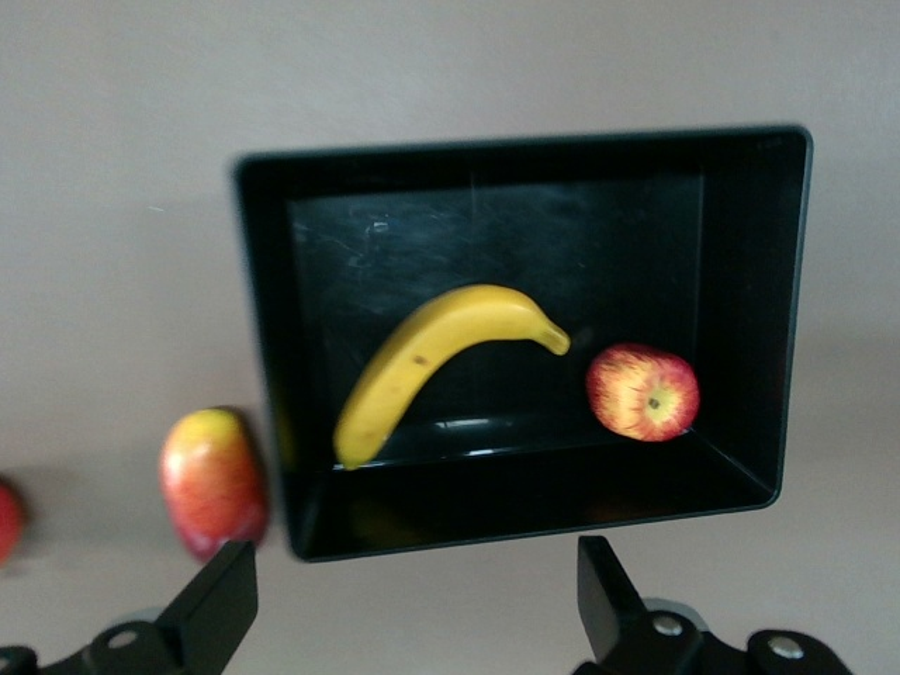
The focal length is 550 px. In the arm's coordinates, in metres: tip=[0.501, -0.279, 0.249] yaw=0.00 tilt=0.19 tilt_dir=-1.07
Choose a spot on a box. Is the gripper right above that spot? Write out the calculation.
Box: pixel (657, 239)
Where the gripper would land: (408, 353)
Gap right in the image ≈ 0.192 m
Gap up in the image ≈ 0.070 m
Image right, in the arm's axes = (cos(yaw), sin(yaw)) = (cos(0.00), sin(0.00)) = (1.000, 0.000)
Image up, in the arm's axes = (-sin(yaw), cos(yaw)) = (0.000, 1.000)
Move = gap right × image right + gap up × image up = 0.192 × (1.000, 0.000) + 0.070 × (0.000, 1.000) = (0.192, 0.070) m
Goal = tip + move = (0.501, -0.279) + (0.192, 0.070) = (0.693, -0.209) m
Length of the move = √(0.192² + 0.070²) = 0.204 m
Lined up (within 0.02 m)? 0.204 ≥ 0.02, so no
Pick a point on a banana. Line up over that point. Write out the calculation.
Banana: pixel (470, 315)
Where the gripper would land: (408, 353)
Gap right in the image ≈ 0.044 m
Gap up in the image ≈ 0.024 m
Image right, in the arm's axes = (cos(yaw), sin(yaw)) = (cos(0.00), sin(0.00)) = (1.000, 0.000)
Image up, in the arm's axes = (-sin(yaw), cos(yaw)) = (0.000, 1.000)
Move = gap right × image right + gap up × image up = 0.044 × (1.000, 0.000) + 0.024 × (0.000, 1.000) = (0.044, 0.024) m
Goal = tip + move = (0.501, -0.279) + (0.044, 0.024) = (0.545, -0.255) m
Length of the move = √(0.044² + 0.024²) = 0.050 m
Lined up already (within 0.02 m)? 0.050 ≥ 0.02, so no
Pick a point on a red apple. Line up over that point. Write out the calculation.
Red apple: pixel (10, 499)
Where the gripper would land: (408, 353)
Gap right in the image ≈ -0.288 m
Gap up in the image ≈ -0.099 m
Image right, in the arm's axes = (cos(yaw), sin(yaw)) = (cos(0.00), sin(0.00)) = (1.000, 0.000)
Image up, in the arm's axes = (-sin(yaw), cos(yaw)) = (0.000, 1.000)
Move = gap right × image right + gap up × image up = -0.288 × (1.000, 0.000) + (-0.099) × (0.000, 1.000) = (-0.288, -0.099) m
Goal = tip + move = (0.501, -0.279) + (-0.288, -0.099) = (0.213, -0.378) m
Length of the move = √((-0.288)² + (-0.099)²) = 0.305 m
Lined up already (within 0.02 m)? 0.305 ≥ 0.02, so no
